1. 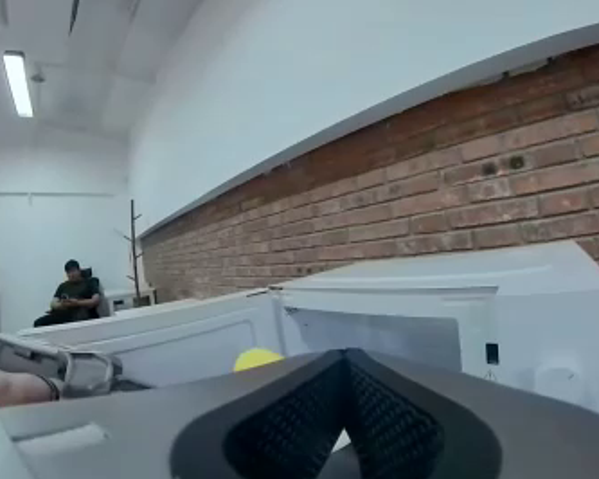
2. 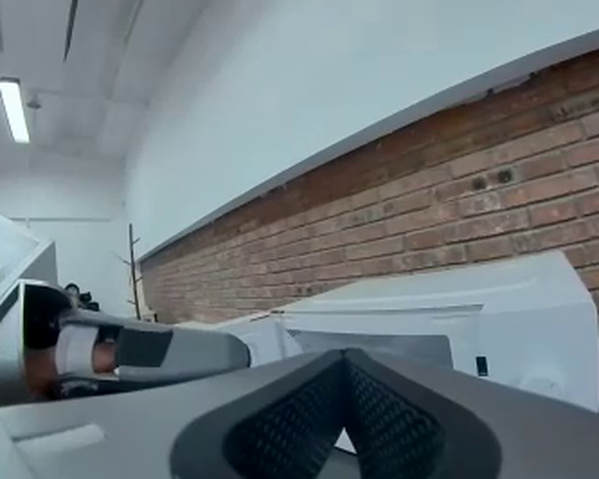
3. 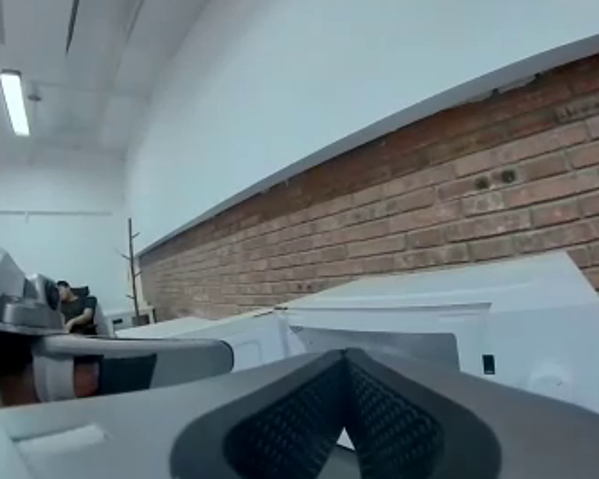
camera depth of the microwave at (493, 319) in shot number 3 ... 194 mm
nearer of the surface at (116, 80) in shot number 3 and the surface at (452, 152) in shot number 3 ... The surface at (452, 152) in shot number 3
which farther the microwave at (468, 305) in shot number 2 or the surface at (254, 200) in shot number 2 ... The surface at (254, 200) in shot number 2
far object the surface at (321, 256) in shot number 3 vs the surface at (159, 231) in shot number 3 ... The surface at (159, 231) in shot number 3
